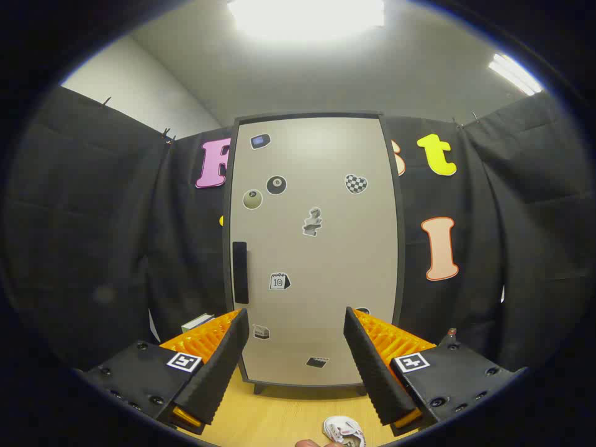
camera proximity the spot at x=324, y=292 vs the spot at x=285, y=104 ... spot at x=324, y=292
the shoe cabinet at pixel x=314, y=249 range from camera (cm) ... 39
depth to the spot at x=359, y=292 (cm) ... 37
